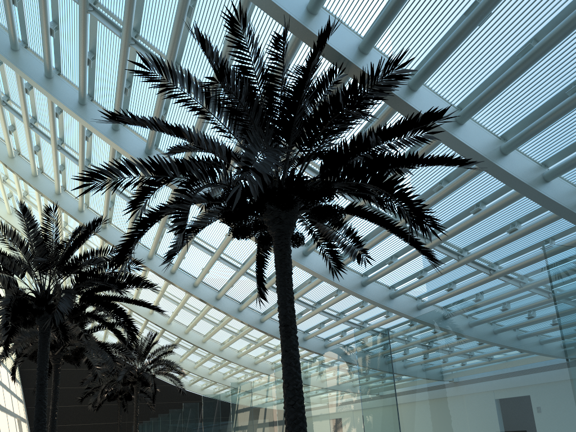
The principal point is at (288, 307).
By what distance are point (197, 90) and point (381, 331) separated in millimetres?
3780

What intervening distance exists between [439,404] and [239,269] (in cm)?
1127

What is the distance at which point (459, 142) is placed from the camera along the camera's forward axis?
7.89m

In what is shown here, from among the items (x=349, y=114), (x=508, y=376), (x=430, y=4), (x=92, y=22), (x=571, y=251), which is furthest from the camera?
(x=430, y=4)

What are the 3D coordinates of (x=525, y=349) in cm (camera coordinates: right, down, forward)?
(213, 37, 439)

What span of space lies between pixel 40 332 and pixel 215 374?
65.5ft

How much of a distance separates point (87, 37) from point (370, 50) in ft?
20.4

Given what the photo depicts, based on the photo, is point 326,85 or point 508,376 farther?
point 326,85

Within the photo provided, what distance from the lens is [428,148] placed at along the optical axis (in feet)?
28.3

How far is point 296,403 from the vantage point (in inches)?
242

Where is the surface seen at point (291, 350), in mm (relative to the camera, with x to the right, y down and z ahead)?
(40, 554, 6331)

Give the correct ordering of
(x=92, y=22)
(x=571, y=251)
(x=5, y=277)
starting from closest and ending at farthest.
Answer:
(x=571, y=251) → (x=92, y=22) → (x=5, y=277)

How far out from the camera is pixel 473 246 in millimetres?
11389

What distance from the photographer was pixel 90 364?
17.6m

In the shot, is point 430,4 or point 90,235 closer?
point 90,235

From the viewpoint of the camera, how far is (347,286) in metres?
13.6

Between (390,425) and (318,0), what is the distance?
238 inches

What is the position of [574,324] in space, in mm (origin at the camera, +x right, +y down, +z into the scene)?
(2082, 128, 3563)

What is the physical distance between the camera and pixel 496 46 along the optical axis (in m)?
26.2

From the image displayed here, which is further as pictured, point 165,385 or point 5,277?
point 165,385

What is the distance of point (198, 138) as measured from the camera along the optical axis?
6331 millimetres

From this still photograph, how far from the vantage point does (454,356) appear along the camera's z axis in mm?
5230

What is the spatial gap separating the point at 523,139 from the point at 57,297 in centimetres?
852
